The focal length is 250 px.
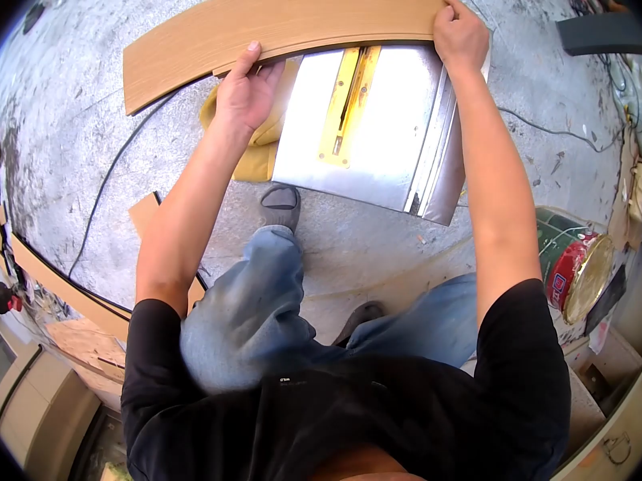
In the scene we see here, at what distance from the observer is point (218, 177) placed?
1.026 ft

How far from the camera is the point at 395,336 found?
47.7 centimetres

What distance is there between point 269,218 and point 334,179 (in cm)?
30.6

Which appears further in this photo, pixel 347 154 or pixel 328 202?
pixel 328 202

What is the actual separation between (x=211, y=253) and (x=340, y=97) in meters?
0.60

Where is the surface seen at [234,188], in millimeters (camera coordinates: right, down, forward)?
(-240, -142, 648)

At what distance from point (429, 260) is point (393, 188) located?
1.494ft

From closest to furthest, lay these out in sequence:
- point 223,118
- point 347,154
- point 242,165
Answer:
point 223,118 < point 347,154 < point 242,165

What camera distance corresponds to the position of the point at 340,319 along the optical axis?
0.79 meters

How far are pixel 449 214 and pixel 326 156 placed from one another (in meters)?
0.22

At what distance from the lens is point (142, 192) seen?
654 mm

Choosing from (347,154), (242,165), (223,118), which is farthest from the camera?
(242,165)

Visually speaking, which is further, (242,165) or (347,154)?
(242,165)

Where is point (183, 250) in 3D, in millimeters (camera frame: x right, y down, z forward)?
(-188, 13, 305)

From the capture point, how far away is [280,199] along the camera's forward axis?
620 millimetres

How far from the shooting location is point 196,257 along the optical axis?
13.09 inches

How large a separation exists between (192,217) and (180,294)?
0.346 ft

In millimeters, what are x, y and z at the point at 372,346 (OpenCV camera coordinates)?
(107, 222, 479)

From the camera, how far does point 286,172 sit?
356mm

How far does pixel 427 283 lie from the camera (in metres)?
0.77

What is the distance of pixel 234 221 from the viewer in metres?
0.69

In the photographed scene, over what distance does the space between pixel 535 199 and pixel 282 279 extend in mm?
911
